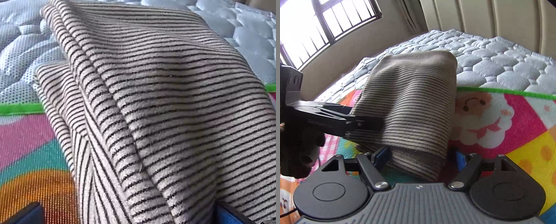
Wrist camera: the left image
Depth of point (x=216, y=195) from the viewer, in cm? 14.2
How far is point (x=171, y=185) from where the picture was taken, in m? 0.120
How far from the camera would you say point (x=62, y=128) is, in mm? 158
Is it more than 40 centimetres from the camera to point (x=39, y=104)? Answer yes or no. no
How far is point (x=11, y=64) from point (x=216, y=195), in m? 0.208
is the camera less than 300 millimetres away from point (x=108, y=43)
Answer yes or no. yes
